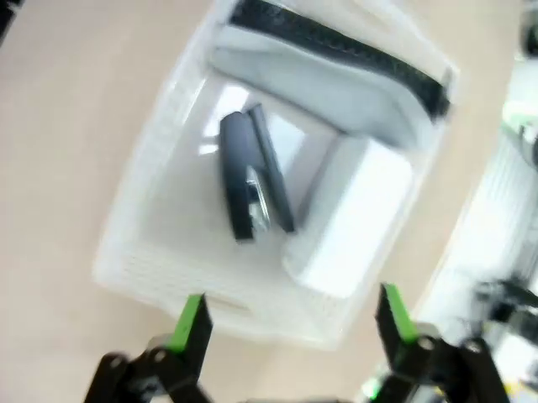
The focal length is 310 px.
The basket at (160, 269) lies at a distance from the stapler at (248, 176) of about 4 in.
The camera is separated from the basket by 10 in.
The camera sees the pouch at a depth of 7 in.
The length of the box is about 5 in.
